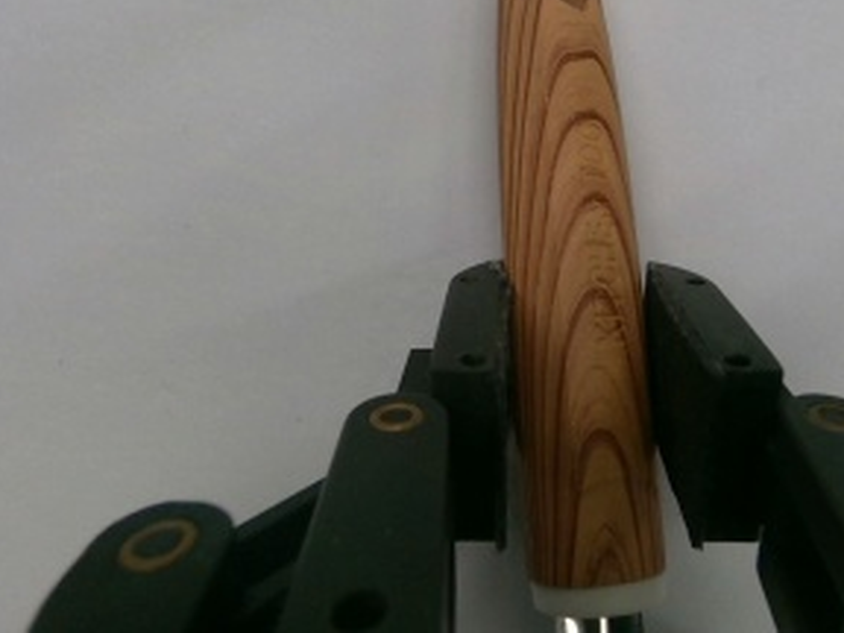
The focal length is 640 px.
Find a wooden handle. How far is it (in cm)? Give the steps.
Position in the image: (567, 227)
Opposite edges: (507, 263), (633, 252)
Apparent size = √((633 - 507)² + (263 - 252)²) = 126 px
Real size ≈ 1.8 cm
Depth = focal length · real size / apparent size = 640 · 1.8 / 126 = 9.1 cm
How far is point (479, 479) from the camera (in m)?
0.074
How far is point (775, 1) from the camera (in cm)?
12.3
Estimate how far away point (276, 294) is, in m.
0.111
